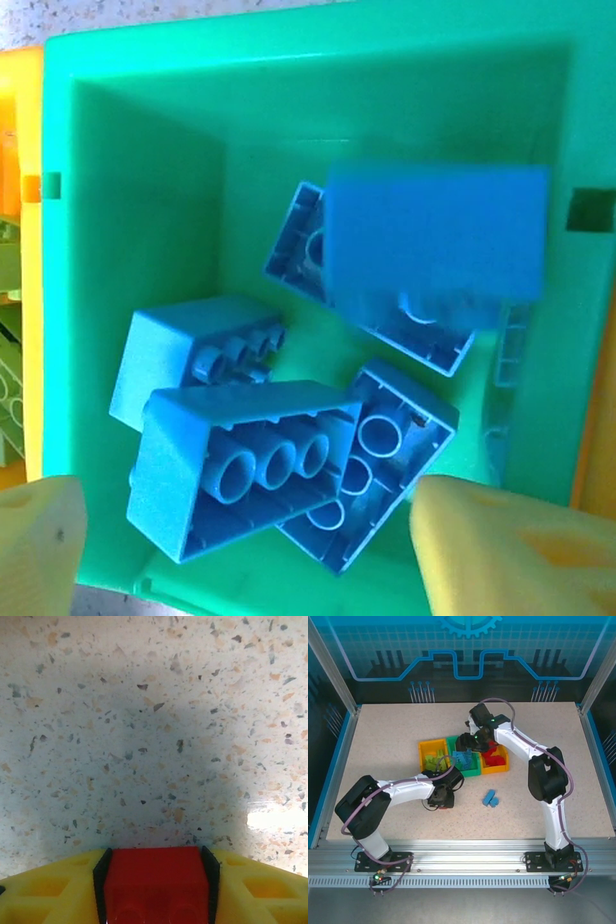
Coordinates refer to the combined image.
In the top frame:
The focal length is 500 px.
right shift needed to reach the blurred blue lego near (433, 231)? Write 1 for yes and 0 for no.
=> 1
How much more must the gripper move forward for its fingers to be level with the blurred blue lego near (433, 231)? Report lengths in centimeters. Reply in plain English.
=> Depth-wise, along the approach, the blurred blue lego near (433, 231) lies in front of the fingers by 0.9 centimeters.
